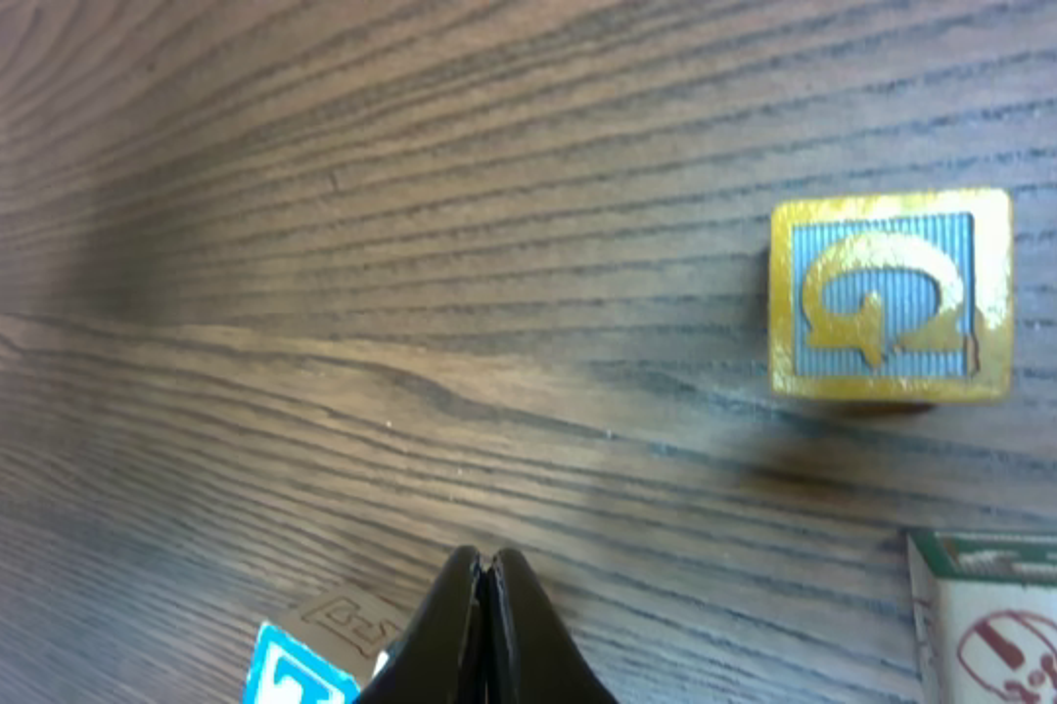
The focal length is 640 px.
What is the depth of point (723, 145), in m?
0.13
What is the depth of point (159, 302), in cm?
20.7
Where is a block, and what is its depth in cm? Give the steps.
Position in the image: (891, 325)
Edges: (891, 194), (891, 401)
Apparent size = 401 − 194 = 207 px
Actual size ≈ 2.9 cm
Depth = focal length × actual size ÷ apparent size = 640 × 2.9 ÷ 207 = 9.0 cm
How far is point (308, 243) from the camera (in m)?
0.18
